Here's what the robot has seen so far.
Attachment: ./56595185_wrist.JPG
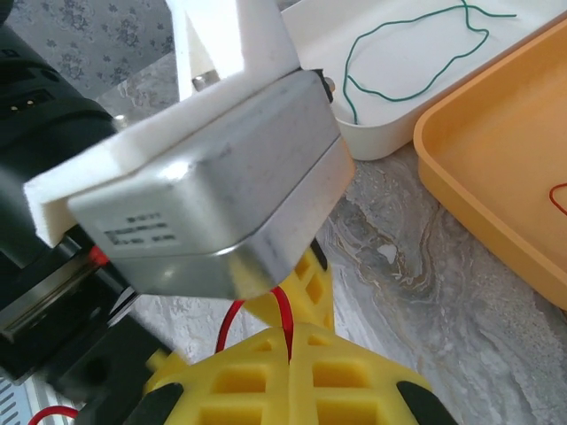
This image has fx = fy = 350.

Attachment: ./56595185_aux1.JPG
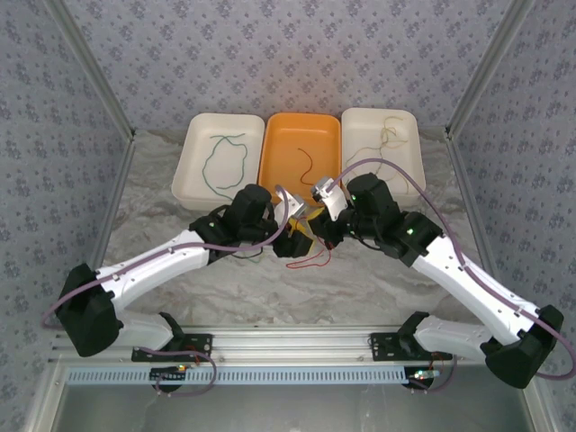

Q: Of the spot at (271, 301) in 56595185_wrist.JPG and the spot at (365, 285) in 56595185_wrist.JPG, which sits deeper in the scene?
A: the spot at (365, 285) in 56595185_wrist.JPG
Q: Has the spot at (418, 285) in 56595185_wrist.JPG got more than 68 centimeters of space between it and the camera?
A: no
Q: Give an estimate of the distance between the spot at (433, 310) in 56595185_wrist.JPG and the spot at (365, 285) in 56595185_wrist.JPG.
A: 6.8 centimeters
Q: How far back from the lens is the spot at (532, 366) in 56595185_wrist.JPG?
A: 29.4 centimeters
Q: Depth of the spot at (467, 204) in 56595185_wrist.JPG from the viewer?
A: 30.9 centimeters
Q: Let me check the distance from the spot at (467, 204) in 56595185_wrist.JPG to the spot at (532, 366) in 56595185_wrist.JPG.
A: 14.8 centimeters
